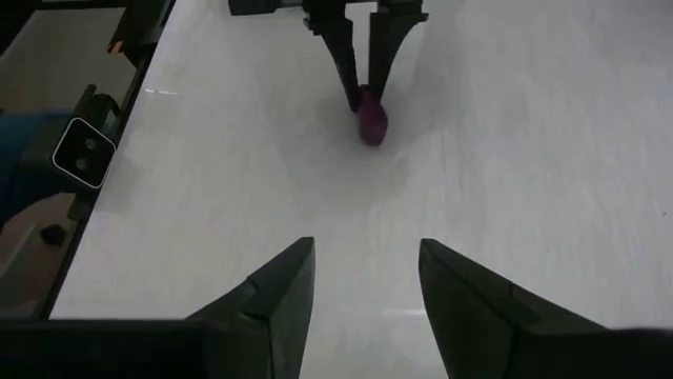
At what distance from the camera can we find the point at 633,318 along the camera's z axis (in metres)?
0.195

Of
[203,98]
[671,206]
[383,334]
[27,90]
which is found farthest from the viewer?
[27,90]

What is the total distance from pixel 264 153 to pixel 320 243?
0.088 m

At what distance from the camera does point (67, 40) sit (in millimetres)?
1685

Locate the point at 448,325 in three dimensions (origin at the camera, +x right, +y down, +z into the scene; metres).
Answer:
(0.027, 0.033, 0.083)

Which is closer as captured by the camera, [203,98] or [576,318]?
[576,318]

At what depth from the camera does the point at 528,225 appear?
0.225 meters

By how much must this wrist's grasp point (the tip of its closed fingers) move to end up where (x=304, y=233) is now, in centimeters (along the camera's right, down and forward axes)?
(-3.3, 1.1, 12.7)

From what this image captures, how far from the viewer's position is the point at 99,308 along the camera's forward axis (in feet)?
0.728

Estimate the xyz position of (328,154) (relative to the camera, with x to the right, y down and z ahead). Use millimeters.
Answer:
(-6, -28, 263)

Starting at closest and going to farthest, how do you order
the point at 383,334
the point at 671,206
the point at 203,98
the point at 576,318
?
the point at 576,318
the point at 383,334
the point at 671,206
the point at 203,98

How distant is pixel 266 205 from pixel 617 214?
0.783ft

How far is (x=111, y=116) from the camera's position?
0.949 feet

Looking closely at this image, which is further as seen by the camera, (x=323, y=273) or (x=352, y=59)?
(x=352, y=59)

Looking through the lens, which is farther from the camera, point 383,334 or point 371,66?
point 371,66

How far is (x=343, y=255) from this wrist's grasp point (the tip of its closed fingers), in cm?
12.0

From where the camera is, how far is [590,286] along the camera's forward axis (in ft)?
0.671

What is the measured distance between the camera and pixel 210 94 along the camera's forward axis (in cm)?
30.1

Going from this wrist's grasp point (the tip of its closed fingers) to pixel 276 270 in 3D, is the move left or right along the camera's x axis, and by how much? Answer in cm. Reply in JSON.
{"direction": "left", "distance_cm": 2.5}

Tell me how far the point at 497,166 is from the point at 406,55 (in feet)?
0.429

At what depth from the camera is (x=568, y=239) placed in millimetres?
219

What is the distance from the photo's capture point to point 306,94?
0.292 metres

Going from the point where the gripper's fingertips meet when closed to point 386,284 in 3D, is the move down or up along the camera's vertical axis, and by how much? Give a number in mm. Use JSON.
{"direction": "down", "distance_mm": 41}

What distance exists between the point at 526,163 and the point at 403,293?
0.132 meters

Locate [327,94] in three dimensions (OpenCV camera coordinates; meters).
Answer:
(-0.008, -0.082, 0.290)

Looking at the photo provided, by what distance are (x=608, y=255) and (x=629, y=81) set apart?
15.5 centimetres

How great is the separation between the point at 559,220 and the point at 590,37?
7.30 inches
